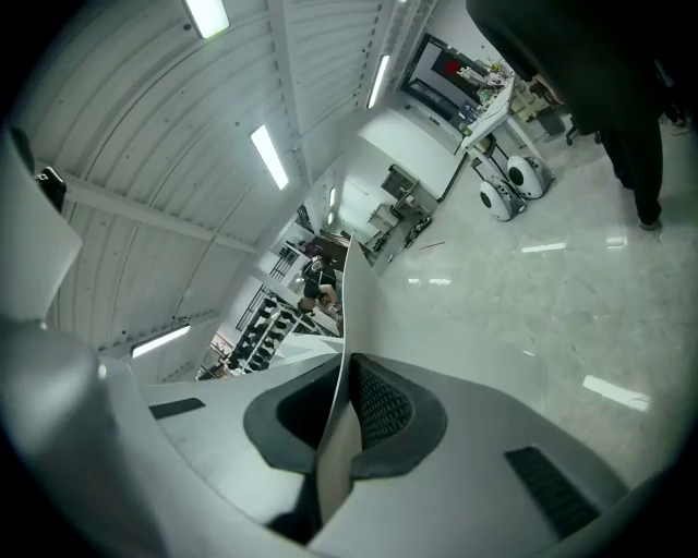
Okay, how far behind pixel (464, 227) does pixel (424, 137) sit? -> Approximately 1.18 m
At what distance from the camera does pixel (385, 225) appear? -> Approximately 5.59 m
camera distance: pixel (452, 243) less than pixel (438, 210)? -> Yes
